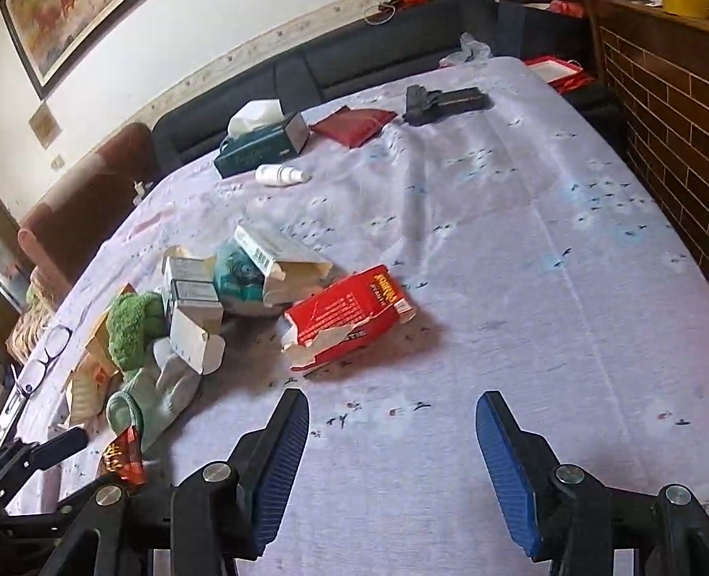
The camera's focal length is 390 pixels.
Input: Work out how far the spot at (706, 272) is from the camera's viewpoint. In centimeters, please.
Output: ~56.9 centimeters
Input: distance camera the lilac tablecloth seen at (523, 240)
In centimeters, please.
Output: ~25.5 centimeters
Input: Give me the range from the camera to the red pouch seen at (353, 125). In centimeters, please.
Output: ~52.0 centimeters
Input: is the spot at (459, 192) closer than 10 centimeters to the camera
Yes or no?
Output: no
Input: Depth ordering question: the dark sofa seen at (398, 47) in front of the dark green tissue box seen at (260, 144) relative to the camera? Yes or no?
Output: no
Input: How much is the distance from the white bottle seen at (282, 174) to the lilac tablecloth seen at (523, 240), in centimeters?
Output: ~33.2 centimeters
